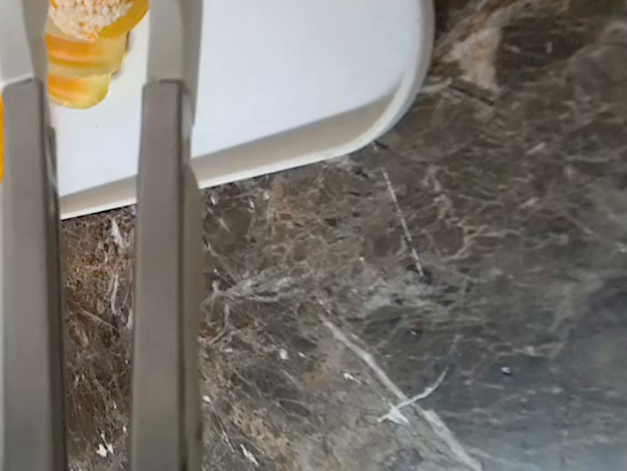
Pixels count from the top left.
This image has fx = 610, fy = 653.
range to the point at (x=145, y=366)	8.1 cm
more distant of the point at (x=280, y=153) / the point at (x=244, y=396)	the point at (x=244, y=396)
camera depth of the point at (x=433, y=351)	20.9 cm
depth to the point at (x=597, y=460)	18.8 cm
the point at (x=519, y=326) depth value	19.0 cm
